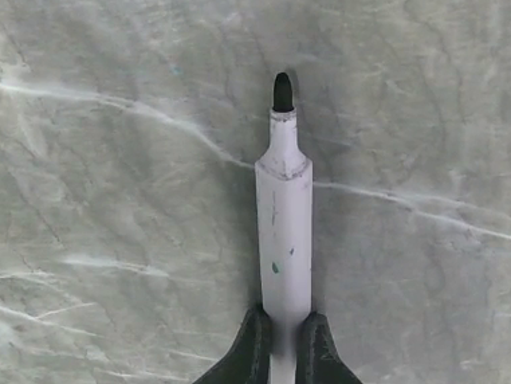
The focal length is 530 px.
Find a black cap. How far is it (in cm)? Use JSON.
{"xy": [283, 96], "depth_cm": 10.8}
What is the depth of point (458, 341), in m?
0.161
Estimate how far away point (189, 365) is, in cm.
16.1
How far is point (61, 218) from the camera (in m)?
0.126
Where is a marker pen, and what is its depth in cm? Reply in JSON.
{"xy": [283, 169], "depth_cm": 11.3}
